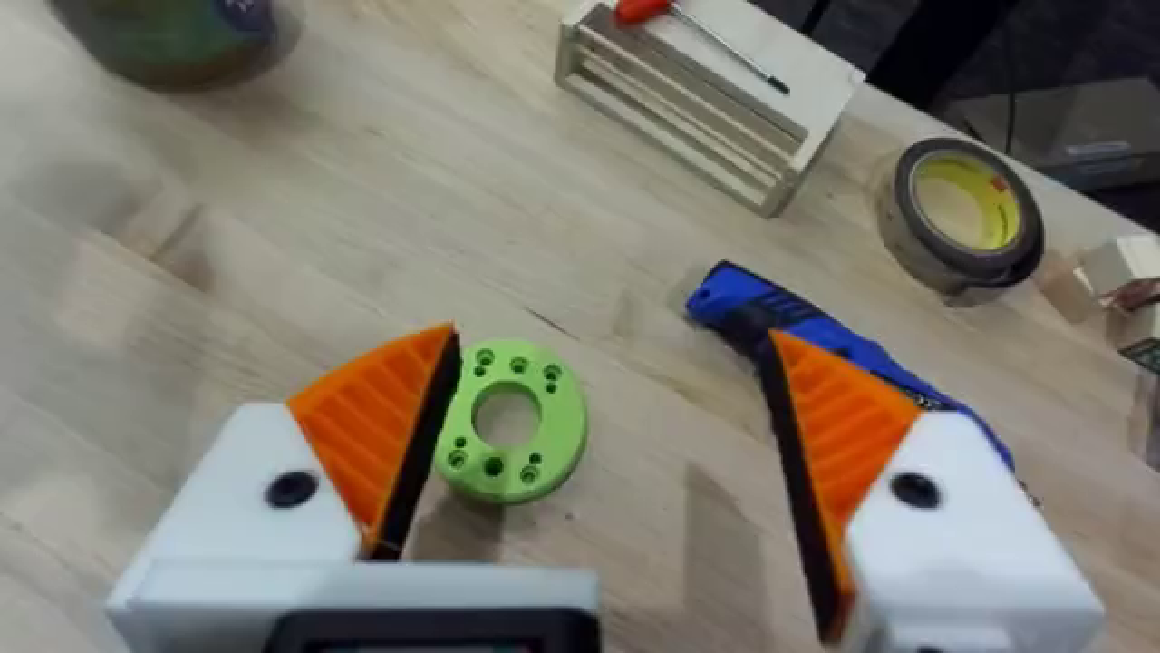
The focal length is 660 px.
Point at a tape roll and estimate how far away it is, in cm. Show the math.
Location: (961, 220)
Edge pixels: (899, 159), (1019, 280)
Apparent size = sqrt((1019 - 899)**2 + (280 - 159)**2) = 170 px
Actual size ~ 11.2 cm
Depth = focal length * actual size / apparent size = 660 * 11.2 / 170 = 43.5 cm
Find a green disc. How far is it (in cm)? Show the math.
Location: (504, 474)
Edge pixels: (494, 501), (540, 348)
Apparent size = sqrt((540 - 494)**2 + (501 - 348)**2) = 160 px
Actual size ~ 8.6 cm
Depth = focal length * actual size / apparent size = 660 * 8.6 / 160 = 35.5 cm
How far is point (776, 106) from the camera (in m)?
0.427
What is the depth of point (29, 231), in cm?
37.4
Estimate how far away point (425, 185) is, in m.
0.426
